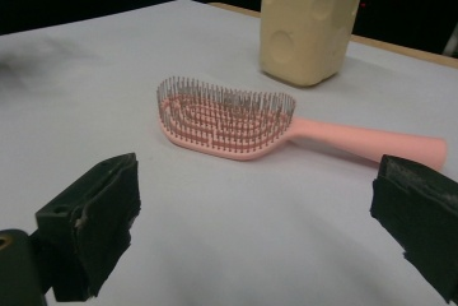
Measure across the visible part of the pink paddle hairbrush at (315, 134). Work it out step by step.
Real size: about 21.8 cm
Endpoints: (160, 110), (446, 156)
Size in pixels = sqrt((446 - 160)^2 + (156 - 110)^2) = 290 px
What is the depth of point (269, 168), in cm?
21.3
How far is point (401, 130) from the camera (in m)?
0.246
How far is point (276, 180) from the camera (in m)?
0.203
